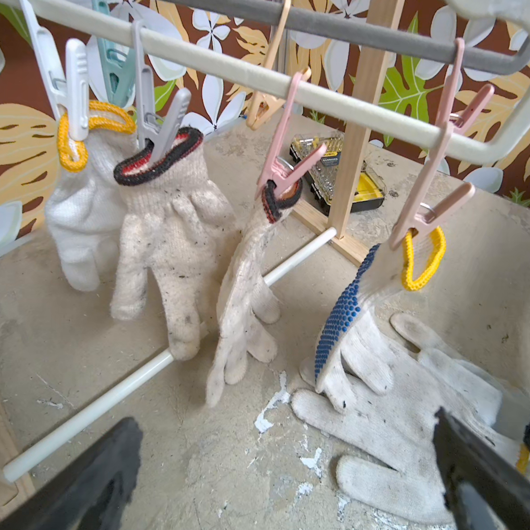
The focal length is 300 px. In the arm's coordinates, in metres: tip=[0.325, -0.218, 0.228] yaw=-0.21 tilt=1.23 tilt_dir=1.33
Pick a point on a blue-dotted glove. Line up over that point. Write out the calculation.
Blue-dotted glove: at (347, 320)
Going straight down, the gripper lands at: (270, 515)
Error right in the image ≈ 0.050 m
Error up in the image ≈ 0.098 m
Image right, in the arm's axes = (cos(yaw), sin(yaw)) = (cos(-0.21), sin(-0.21)) = (0.978, -0.208)
Image up, in the arm's axes = (-sin(yaw), cos(yaw)) = (0.208, 0.978)
Move = error right × image right + error up × image up = 0.050 × (0.978, -0.208) + 0.098 × (0.208, 0.978) = (0.069, 0.085) m
Target = tip + move = (0.325, -0.218) + (0.069, 0.085) = (0.394, -0.133) m
Length of the move = √(0.069² + 0.085²) = 0.109 m
Lined up to begin with (within 0.02 m)? 0.109 ≥ 0.02, so no
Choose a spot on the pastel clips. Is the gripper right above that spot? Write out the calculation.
Pastel clips: at (278, 174)
Going straight down, the gripper lands at: (270, 515)
Error right in the image ≈ -0.008 m, ignoring height (the point only appears right of the landing spot because of the viewpoint)
Error up in the image ≈ 0.153 m
Image right, in the arm's axes = (cos(yaw), sin(yaw)) = (cos(-0.21), sin(-0.21)) = (0.978, -0.208)
Image up, in the arm's axes = (-sin(yaw), cos(yaw)) = (0.208, 0.978)
Move = error right × image right + error up × image up = -0.008 × (0.978, -0.208) + 0.153 × (0.208, 0.978) = (0.024, 0.151) m
Target = tip + move = (0.325, -0.218) + (0.024, 0.151) = (0.349, -0.067) m
Length of the move = √(0.024² + 0.151²) = 0.153 m
Lined up (within 0.02 m)? 0.153 ≥ 0.02, so no
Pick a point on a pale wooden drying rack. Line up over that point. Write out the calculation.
Pale wooden drying rack: at (355, 139)
Going straight down, the gripper lands at: (270, 515)
Error right in the image ≈ 0.078 m
Error up in the image ≈ 0.304 m
Image right, in the arm's axes = (cos(yaw), sin(yaw)) = (cos(-0.21), sin(-0.21)) = (0.978, -0.208)
Image up, in the arm's axes = (-sin(yaw), cos(yaw)) = (0.208, 0.978)
Move = error right × image right + error up × image up = 0.078 × (0.978, -0.208) + 0.304 × (0.208, 0.978) = (0.140, 0.281) m
Target = tip + move = (0.325, -0.218) + (0.140, 0.281) = (0.465, 0.063) m
Length of the move = √(0.140² + 0.281²) = 0.314 m
Lined up to begin with (within 0.02 m)? 0.314 ≥ 0.02, so no
